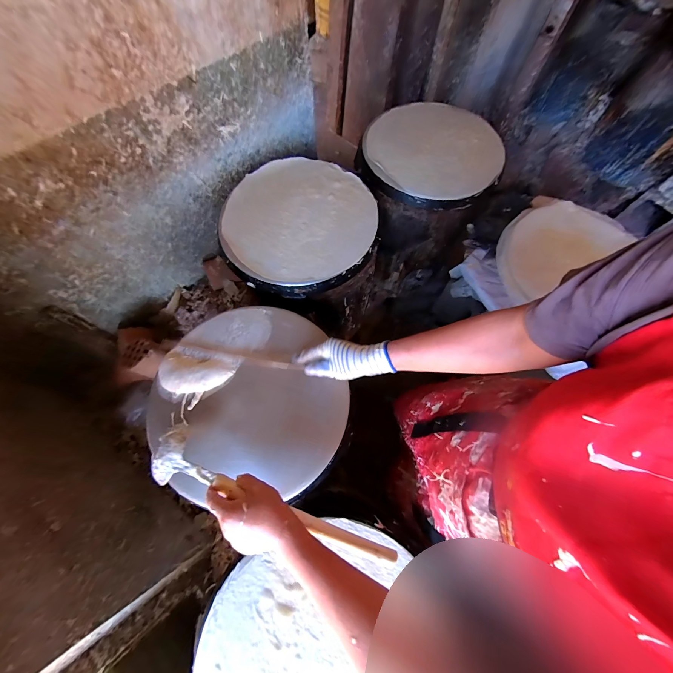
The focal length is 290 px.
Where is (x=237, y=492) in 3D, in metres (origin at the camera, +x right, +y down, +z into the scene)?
(-0.139, 0.218, 0.399)

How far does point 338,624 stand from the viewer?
0.907 ft

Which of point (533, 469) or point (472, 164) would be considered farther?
point (472, 164)

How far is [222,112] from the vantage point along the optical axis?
680mm

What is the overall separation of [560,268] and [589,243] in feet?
0.432

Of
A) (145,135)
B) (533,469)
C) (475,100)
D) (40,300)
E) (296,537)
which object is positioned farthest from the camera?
(475,100)

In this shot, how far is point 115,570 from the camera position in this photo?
59.0 cm

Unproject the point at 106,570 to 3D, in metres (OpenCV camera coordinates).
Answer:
(-0.464, 0.473, 0.575)

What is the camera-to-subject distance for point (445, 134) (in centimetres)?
78.5

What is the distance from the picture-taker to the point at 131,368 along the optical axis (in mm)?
787

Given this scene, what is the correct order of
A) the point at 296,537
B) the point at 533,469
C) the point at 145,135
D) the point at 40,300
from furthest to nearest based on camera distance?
1. the point at 40,300
2. the point at 145,135
3. the point at 296,537
4. the point at 533,469

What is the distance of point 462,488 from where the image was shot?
391 mm

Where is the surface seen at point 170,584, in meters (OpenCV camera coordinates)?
(-0.451, 0.674, 0.773)

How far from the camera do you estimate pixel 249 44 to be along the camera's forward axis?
0.632 m

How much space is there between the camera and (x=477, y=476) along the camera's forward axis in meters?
0.381

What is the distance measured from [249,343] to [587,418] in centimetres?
50.3

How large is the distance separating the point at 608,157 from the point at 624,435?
5.933 feet

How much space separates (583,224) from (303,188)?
780 millimetres

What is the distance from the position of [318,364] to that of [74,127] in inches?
24.99

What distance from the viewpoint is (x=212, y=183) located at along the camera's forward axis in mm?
782

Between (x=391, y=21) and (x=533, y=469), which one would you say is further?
(x=391, y=21)

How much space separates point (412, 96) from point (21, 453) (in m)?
2.034

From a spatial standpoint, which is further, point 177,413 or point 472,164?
point 472,164
